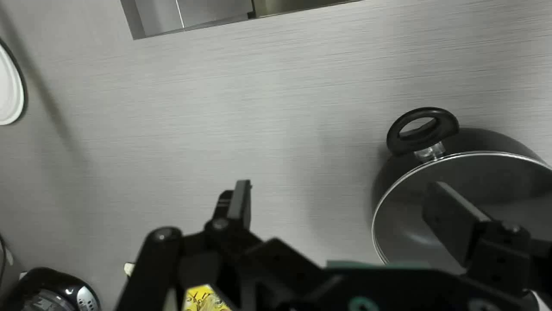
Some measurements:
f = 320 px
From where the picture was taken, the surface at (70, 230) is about 84.4 cm away.
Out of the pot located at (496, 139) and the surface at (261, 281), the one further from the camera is the pot located at (496, 139).
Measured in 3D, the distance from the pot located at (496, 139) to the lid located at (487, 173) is 6.0 cm.
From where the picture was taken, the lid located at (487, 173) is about 47.9 cm away.
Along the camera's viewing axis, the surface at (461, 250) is 13.1 cm out.
